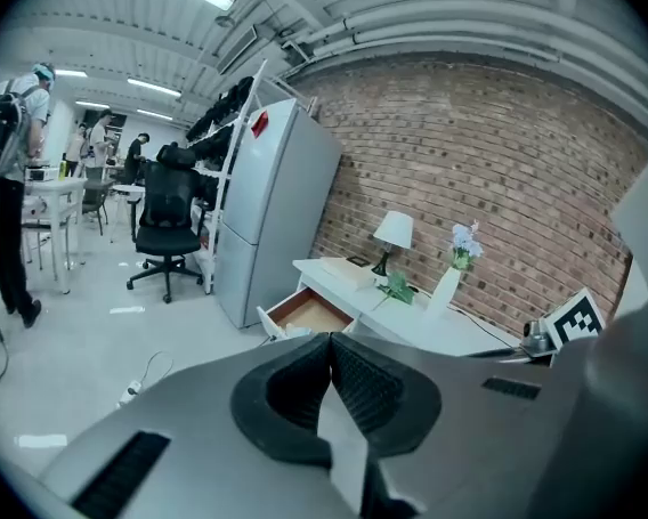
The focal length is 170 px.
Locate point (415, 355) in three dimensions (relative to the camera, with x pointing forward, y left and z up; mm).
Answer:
(74, -45, -48)

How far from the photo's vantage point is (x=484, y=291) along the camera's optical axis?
2.469ft

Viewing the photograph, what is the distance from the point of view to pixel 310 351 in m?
0.085

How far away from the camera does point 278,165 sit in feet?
2.815

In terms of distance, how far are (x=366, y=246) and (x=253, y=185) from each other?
833mm

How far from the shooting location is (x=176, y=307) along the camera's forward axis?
3.566ft

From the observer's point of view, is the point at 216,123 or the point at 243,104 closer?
the point at 243,104

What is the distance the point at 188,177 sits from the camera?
1.279 meters

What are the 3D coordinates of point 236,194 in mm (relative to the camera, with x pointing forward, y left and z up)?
(1052, 594, 439)

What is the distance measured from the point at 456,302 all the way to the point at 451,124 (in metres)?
1.106

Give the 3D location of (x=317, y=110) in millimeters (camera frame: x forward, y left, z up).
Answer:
(1379, 64, 1487)

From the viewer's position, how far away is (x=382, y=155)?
1058mm

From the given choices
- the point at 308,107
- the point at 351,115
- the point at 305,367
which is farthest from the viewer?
the point at 308,107

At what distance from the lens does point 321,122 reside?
1361mm

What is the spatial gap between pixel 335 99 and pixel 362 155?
743 mm

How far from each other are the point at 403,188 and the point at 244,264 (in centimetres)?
111.5

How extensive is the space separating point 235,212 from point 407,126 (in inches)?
52.20

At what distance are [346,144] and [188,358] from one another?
187.6cm

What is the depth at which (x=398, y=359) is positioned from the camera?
7.2 cm

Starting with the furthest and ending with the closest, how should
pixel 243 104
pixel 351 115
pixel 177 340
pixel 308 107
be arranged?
pixel 308 107, pixel 351 115, pixel 243 104, pixel 177 340

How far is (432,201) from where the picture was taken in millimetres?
901

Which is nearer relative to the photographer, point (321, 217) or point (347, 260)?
point (347, 260)
